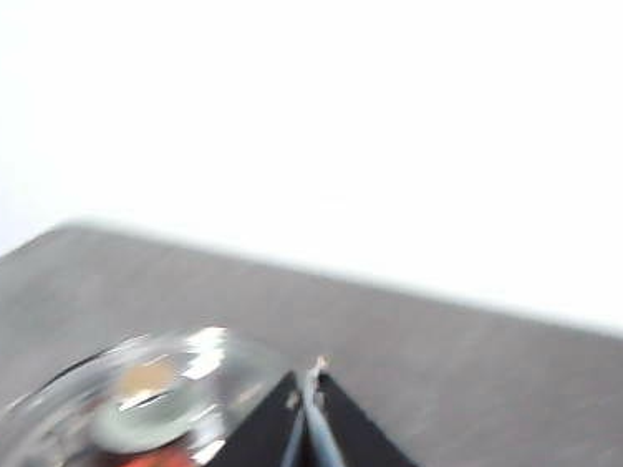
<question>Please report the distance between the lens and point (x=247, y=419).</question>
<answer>10.6 centimetres</answer>
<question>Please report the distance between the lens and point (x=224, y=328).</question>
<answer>87.3 centimetres</answer>
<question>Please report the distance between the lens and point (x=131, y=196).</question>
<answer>106.5 centimetres</answer>
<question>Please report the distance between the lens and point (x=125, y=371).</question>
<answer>56.5 centimetres</answer>
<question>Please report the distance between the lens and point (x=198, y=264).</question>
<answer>101.3 centimetres</answer>
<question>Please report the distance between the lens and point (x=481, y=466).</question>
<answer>65.9 centimetres</answer>
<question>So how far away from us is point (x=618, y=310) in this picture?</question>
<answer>80.9 centimetres</answer>
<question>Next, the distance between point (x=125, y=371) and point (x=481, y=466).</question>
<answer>32.3 centimetres</answer>
